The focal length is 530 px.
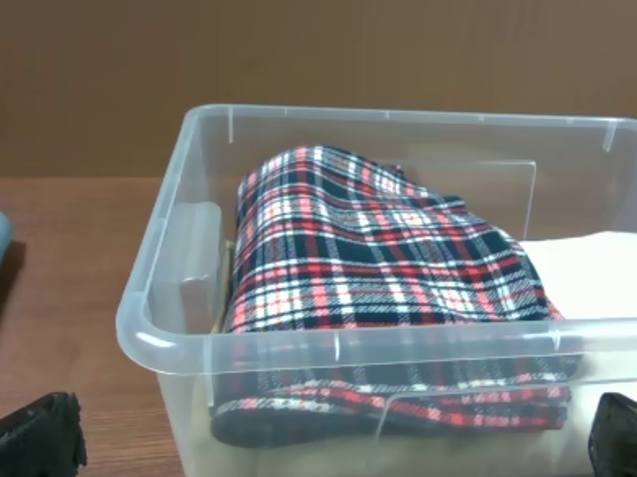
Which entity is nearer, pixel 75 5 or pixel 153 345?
pixel 153 345

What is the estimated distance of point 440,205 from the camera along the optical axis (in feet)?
1.13

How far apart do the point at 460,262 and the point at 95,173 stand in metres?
0.46

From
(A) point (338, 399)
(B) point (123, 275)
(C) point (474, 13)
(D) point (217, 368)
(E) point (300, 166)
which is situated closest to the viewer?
(D) point (217, 368)

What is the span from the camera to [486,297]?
271mm

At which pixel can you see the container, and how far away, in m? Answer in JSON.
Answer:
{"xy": [170, 290], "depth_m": 0.221}

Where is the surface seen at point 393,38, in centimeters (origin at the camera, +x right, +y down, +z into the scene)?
(8.1, -21.7, 56.6)

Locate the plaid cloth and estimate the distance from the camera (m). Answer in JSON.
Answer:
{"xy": [372, 256], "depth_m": 0.283}

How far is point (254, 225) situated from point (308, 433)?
13.5cm

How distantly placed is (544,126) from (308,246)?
0.27 meters

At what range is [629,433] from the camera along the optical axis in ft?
0.27

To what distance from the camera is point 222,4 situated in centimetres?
52.5

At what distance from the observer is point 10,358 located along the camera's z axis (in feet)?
1.15

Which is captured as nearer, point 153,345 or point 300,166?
point 153,345

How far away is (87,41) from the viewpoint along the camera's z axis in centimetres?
52.6

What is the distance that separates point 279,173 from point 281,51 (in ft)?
0.85

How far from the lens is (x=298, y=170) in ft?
1.13

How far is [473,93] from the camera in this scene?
611 millimetres

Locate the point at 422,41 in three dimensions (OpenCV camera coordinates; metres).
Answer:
(0.115, -0.216, 0.571)
